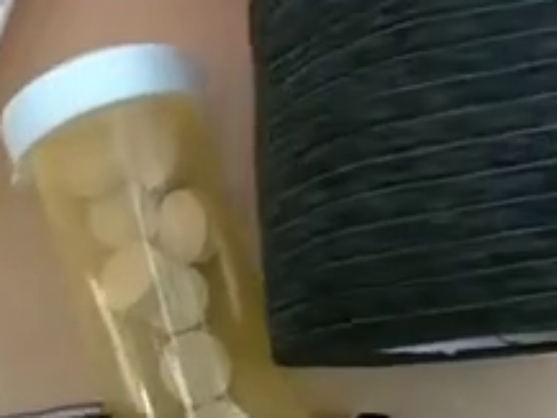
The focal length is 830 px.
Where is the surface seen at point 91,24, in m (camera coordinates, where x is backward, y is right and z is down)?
(-0.143, -0.032, -0.031)

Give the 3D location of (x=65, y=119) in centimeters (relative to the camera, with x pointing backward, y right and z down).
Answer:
(-10.7, -2.8, -1.2)

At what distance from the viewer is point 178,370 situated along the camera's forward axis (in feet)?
0.34

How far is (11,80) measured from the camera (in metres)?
0.14

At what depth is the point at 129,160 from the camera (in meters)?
0.11

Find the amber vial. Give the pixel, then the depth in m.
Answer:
(168, 314), 0.104 m

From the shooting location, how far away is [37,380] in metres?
0.13

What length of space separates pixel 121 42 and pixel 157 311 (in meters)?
0.06

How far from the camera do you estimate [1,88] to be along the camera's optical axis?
0.14m

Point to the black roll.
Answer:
[512, 83]

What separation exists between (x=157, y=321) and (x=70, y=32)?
0.06 meters

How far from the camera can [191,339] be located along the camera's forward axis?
10.4 centimetres

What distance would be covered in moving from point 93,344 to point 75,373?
2.3 cm

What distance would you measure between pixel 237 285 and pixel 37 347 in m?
0.04

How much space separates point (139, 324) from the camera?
0.10 meters

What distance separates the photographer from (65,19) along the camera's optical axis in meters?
0.14
